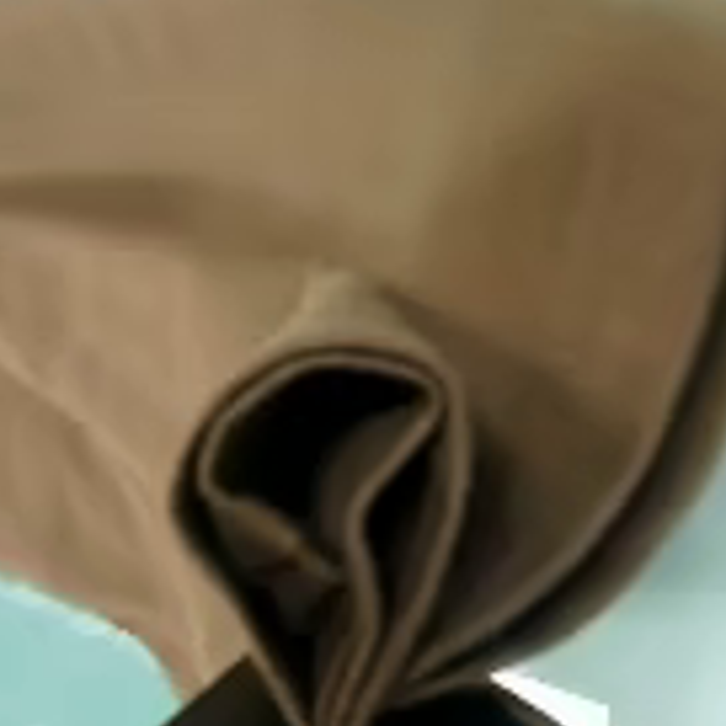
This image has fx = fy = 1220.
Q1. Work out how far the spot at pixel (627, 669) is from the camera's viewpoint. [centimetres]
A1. 25.0 cm

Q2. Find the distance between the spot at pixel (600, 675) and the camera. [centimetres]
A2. 25.5 cm

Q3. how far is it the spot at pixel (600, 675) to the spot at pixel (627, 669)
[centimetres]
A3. 0.7 cm

